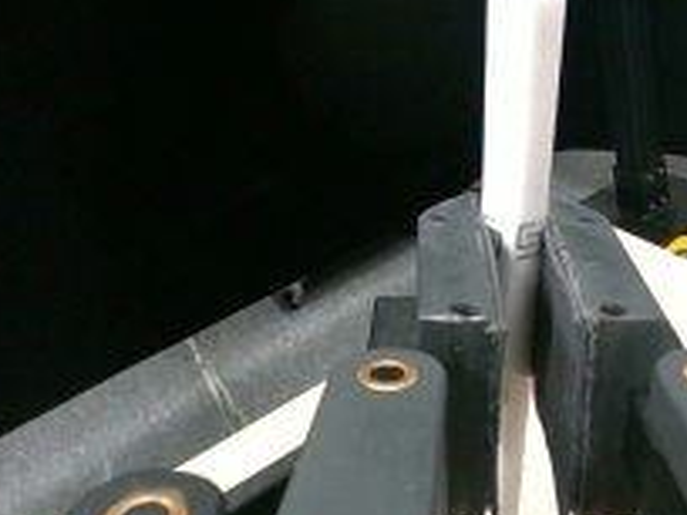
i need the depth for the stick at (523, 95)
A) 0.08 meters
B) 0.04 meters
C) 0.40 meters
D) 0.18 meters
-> A)
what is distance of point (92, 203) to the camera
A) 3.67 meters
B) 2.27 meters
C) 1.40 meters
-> C)
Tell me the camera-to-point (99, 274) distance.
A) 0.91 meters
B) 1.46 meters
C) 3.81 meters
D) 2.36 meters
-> B)
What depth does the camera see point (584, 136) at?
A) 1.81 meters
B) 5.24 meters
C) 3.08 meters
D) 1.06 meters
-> A)
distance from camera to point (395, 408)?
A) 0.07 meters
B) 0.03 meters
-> A)
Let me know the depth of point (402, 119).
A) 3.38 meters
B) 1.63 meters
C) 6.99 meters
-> B)
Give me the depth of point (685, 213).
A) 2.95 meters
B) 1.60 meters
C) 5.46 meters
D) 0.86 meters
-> B)
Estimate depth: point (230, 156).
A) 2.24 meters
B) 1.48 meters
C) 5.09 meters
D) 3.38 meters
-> B)
